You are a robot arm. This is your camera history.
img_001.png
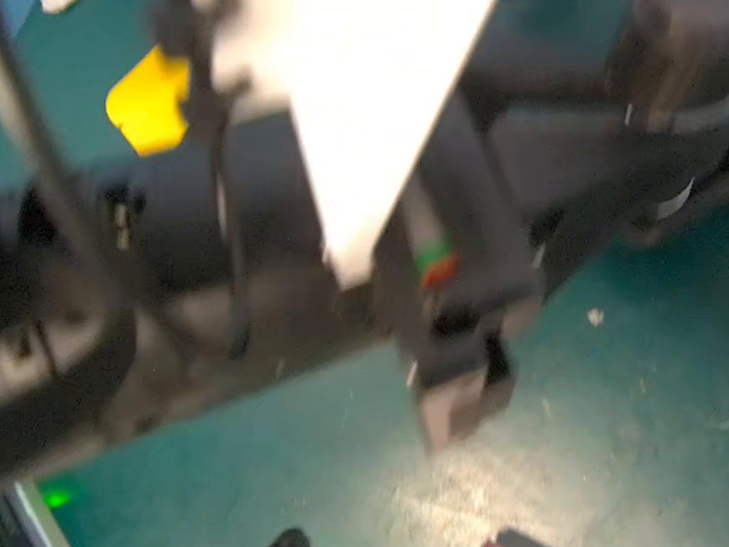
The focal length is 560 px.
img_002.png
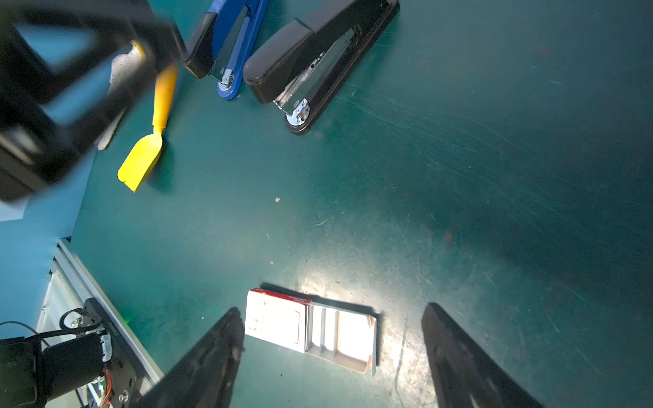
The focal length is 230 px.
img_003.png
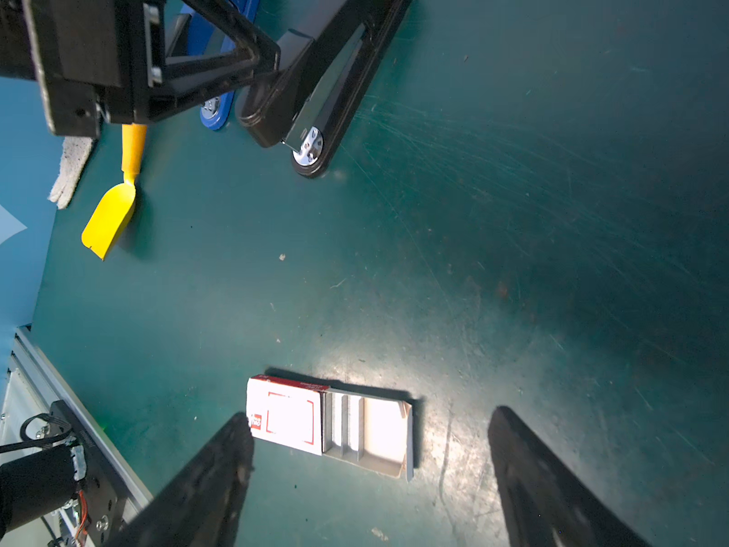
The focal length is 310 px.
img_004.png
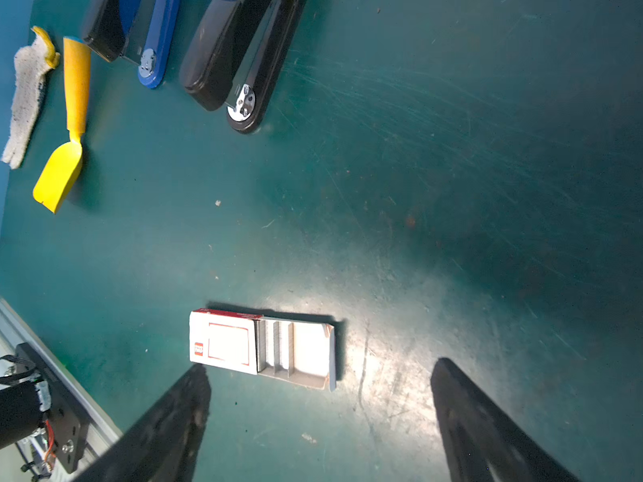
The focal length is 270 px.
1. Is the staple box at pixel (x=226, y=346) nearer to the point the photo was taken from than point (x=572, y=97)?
nope
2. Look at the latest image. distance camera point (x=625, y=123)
128 mm
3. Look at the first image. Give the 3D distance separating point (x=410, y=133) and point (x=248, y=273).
44 mm
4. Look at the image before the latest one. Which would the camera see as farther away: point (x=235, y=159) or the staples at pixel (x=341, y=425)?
point (x=235, y=159)
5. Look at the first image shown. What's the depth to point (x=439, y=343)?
98 mm
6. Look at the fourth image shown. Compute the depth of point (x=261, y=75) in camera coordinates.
209 mm
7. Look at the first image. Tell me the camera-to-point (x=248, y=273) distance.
111 mm
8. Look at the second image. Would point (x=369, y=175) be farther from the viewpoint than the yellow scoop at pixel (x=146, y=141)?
nope
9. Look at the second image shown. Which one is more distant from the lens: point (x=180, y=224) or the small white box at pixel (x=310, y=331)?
point (x=180, y=224)
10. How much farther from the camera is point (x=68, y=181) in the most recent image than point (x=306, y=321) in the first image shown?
210 mm
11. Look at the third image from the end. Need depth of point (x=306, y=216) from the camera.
231 mm
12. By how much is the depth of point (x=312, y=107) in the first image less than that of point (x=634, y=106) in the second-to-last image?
50 mm
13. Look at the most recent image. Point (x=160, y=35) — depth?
258 mm
